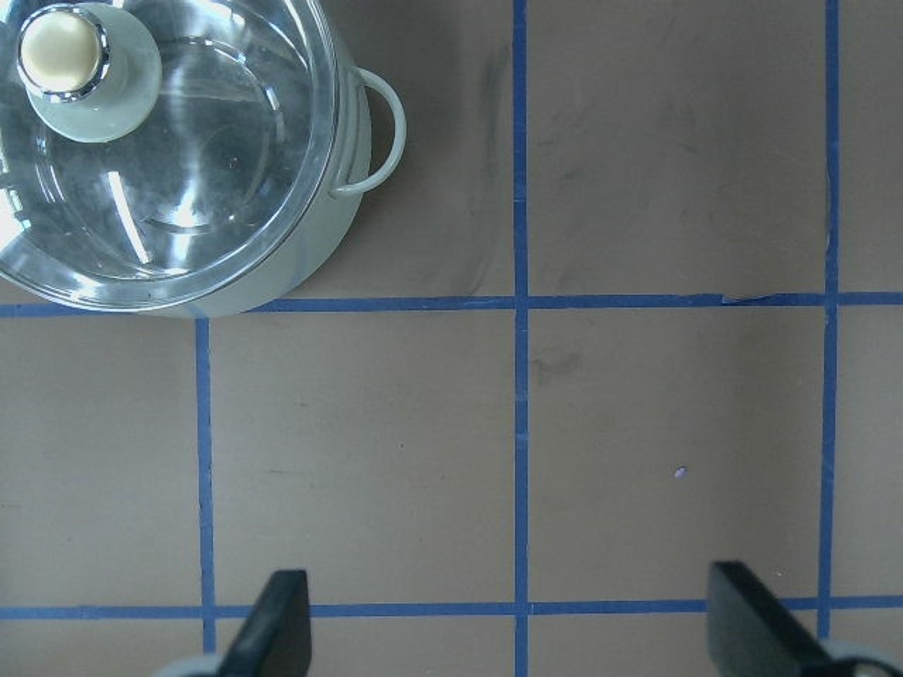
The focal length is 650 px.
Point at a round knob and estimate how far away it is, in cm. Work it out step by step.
Position in the image: (61, 48)
Opposite edges: (20, 51), (100, 51)
Apparent span = 100 − 20 = 80 px
Actual span ≈ 3.6 cm
Distance from the camera = focal length × actual span / apparent span = 650 × 3.6 / 80 = 29.2 cm
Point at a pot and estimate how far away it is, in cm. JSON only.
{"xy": [186, 137], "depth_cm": 40.0}
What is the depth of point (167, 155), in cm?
40.0
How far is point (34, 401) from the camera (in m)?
0.50
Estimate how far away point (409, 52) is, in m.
0.48
